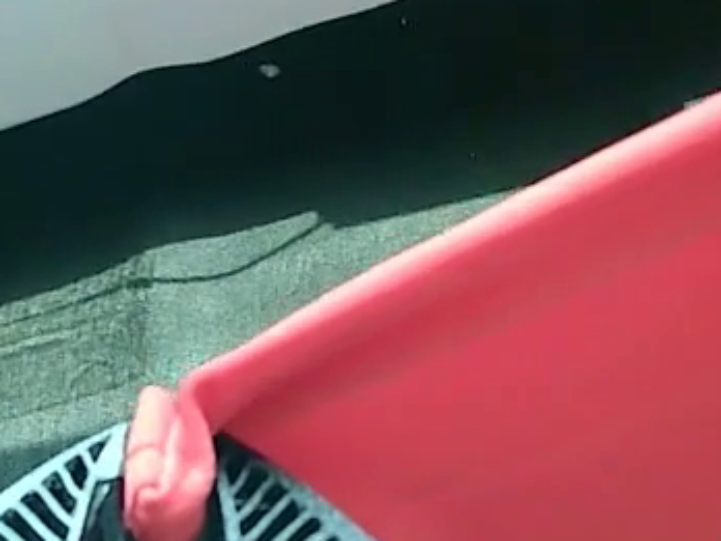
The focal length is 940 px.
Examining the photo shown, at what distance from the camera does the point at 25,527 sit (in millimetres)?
102

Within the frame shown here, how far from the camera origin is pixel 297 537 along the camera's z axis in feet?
0.342

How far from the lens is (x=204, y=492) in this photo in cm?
11.5

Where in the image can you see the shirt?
(587, 492)

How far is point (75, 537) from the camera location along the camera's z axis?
10.1 cm

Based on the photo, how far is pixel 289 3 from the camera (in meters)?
0.540

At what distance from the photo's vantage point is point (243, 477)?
116 mm

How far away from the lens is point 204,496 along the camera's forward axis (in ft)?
0.377
